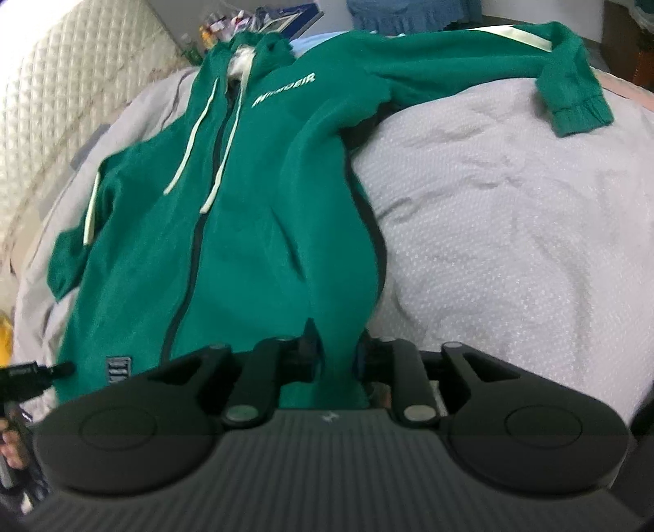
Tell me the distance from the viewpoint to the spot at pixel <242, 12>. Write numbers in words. Forty-two inches
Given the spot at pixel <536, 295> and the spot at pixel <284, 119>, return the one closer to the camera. The spot at pixel <536, 295>
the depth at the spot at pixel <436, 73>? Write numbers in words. Twelve inches
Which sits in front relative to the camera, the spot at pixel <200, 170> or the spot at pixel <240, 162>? The spot at pixel <240, 162>
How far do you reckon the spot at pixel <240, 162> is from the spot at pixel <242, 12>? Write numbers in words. Fifty-two inches
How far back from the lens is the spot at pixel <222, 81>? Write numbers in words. Nineteen inches
